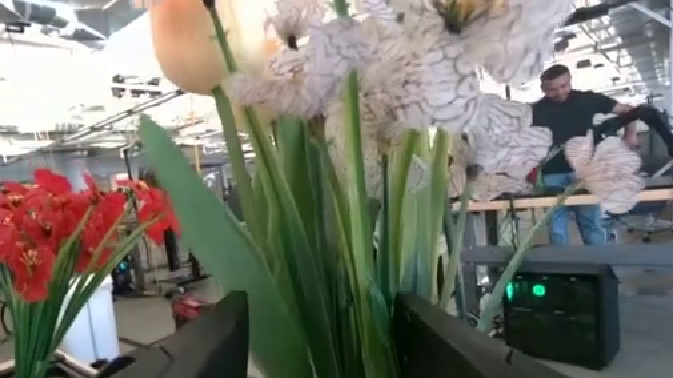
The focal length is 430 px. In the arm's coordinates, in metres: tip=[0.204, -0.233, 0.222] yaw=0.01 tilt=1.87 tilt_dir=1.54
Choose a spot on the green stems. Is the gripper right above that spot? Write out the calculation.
Green stems: pixel (351, 276)
Spot straight below the gripper: (325, 311)
Offset right in the picture ≈ 0.008 m
Offset up in the picture ≈ 0.002 m
Picture right, in the arm's axes = (cos(yaw), sin(yaw)) = (cos(0.01), sin(0.01)) = (1.000, 0.010)
Picture up, in the arm's axes = (-sin(yaw), cos(yaw)) = (-0.010, 1.000)
Move = offset right × picture right + offset up × picture up = 0.008 × (1.000, 0.010) + 0.002 × (-0.010, 1.000) = (0.008, 0.002) m
Target = tip + move = (0.204, -0.233) + (0.008, 0.002) = (0.212, -0.231) m
Length of the move = √(0.008² + 0.002²) = 0.008 m
Lined up (within 0.02 m)? 0.008 < 0.02, so yes
